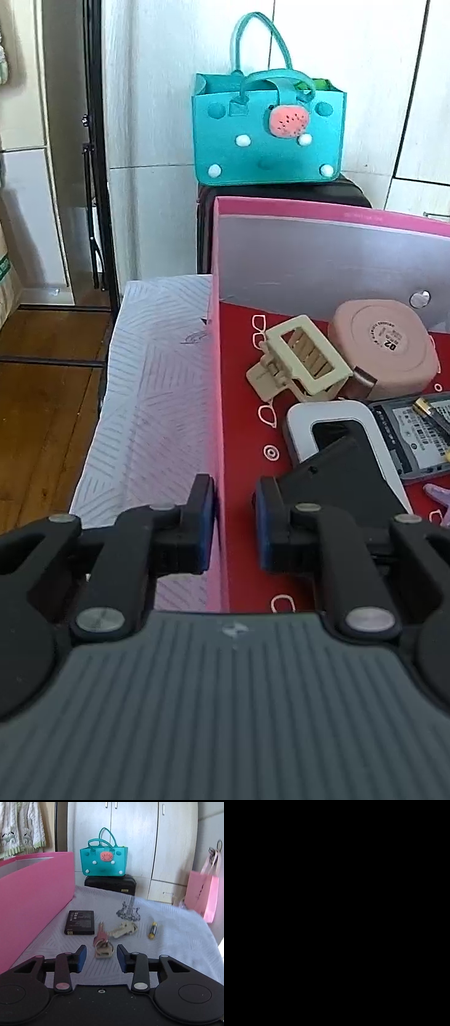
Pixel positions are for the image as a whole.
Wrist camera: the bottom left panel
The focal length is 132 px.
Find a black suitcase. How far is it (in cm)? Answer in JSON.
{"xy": [110, 884], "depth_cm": 83.9}
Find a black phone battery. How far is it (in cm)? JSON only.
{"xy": [80, 922], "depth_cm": 22.5}
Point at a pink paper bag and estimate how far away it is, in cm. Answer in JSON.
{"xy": [202, 895], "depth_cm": 58.0}
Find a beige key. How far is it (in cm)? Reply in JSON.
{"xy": [123, 929], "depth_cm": 21.5}
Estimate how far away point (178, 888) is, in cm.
96.8
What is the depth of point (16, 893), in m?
0.129
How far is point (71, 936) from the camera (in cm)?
20.2
